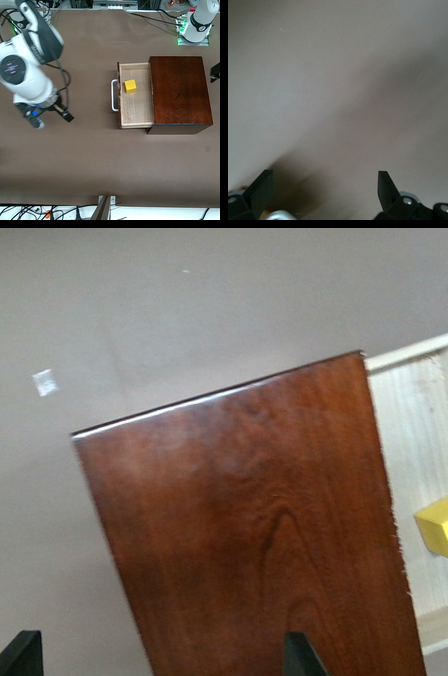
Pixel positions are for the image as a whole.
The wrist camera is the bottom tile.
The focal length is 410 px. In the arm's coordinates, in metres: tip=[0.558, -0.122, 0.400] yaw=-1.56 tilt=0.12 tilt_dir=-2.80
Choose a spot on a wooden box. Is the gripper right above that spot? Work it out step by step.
Wooden box: at (251, 545)
Where the gripper would land: (168, 513)
Gap right in the picture ≈ 0.073 m
Gap up in the picture ≈ -0.032 m
Picture right, in the arm's axes = (cos(yaw), sin(yaw)) = (cos(-1.56), sin(-1.56)) = (0.011, -1.000)
Picture up, in the arm's axes = (-sin(yaw), cos(yaw)) = (1.000, 0.011)
Move = gap right · picture right + gap up · picture up = 0.073 · (0.011, -1.000) + (-0.032) · (1.000, 0.011) = (-0.031, -0.073) m
Target = tip + move = (0.558, -0.122) + (-0.031, -0.073) = (0.527, -0.195) m
Distance to move = √((-0.031)² + (-0.073)²) = 0.079 m
Lined up (within 0.02 m)? 0.079 ≥ 0.02, so no
